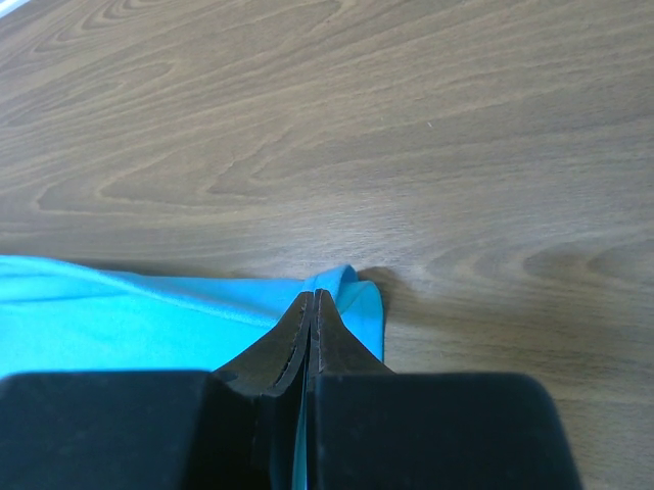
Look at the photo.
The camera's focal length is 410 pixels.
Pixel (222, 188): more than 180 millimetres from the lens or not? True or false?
true

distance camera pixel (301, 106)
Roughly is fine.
25 centimetres from the camera.

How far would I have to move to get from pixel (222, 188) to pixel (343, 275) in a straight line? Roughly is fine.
It's about 12 centimetres.

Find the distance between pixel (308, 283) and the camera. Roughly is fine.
Depth: 24 centimetres.

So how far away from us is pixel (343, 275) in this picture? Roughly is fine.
About 22 centimetres.

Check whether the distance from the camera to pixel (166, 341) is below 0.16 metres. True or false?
false

